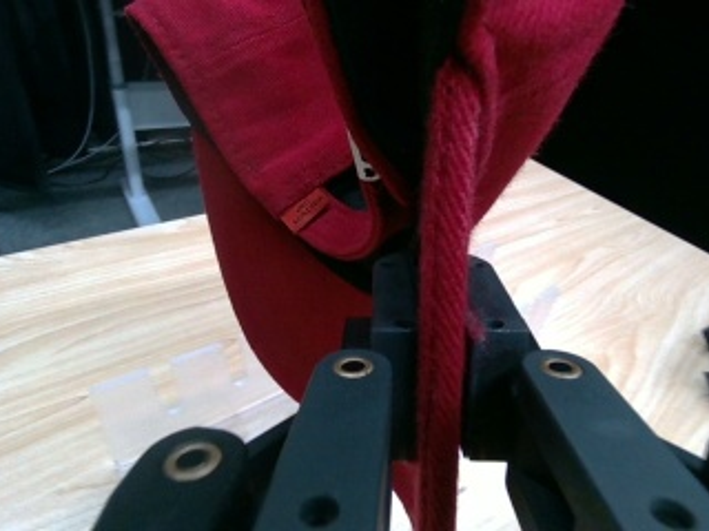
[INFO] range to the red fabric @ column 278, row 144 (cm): 13.5
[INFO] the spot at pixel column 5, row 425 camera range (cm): 28.6
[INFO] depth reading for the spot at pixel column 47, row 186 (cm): 138.9
